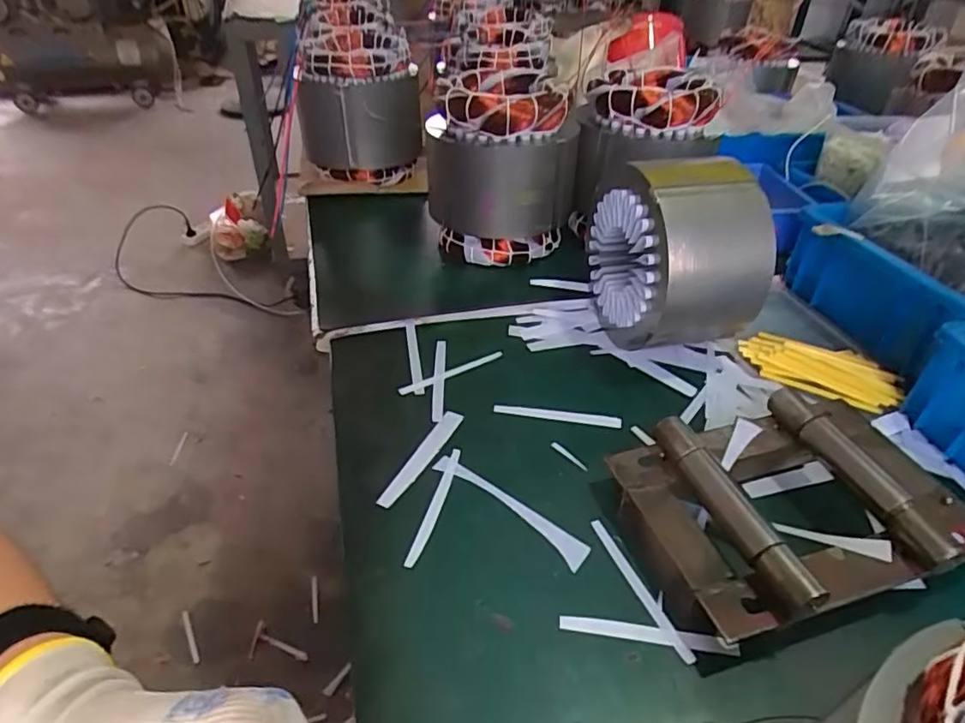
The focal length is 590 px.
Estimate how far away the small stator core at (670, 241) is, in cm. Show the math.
Opposite edges: (681, 159), (681, 343)
Physical span ≈ 15.3 cm
Apparent span = 343 - 159 = 184 px
Distance = focal length * physical span / apparent span = 590 * 15.3 / 184 = 49.1 cm
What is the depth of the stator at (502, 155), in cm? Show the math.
Opposite edges: (500, 66), (500, 267)
Physical span ≈ 20.7 cm
Apparent span = 267 - 66 = 201 px
Distance = focal length * physical span / apparent span = 590 * 20.7 / 201 = 60.8 cm
